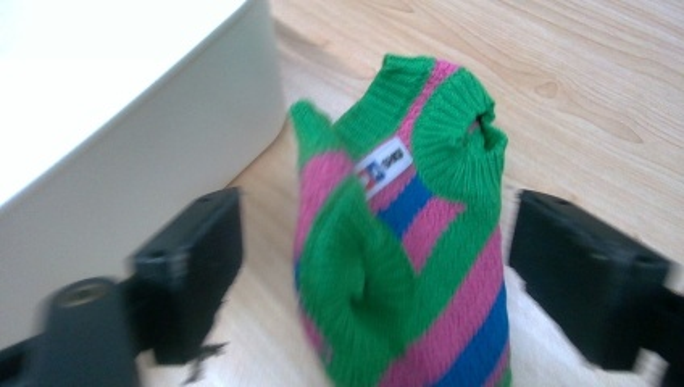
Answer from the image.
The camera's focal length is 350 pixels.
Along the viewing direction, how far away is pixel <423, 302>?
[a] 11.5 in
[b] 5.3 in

b

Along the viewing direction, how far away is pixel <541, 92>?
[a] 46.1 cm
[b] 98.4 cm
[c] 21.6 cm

c

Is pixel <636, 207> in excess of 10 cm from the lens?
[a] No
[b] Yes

b

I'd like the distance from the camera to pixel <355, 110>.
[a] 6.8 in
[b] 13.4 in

a

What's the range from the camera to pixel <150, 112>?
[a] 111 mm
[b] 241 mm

a

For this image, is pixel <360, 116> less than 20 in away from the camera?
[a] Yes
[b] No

a

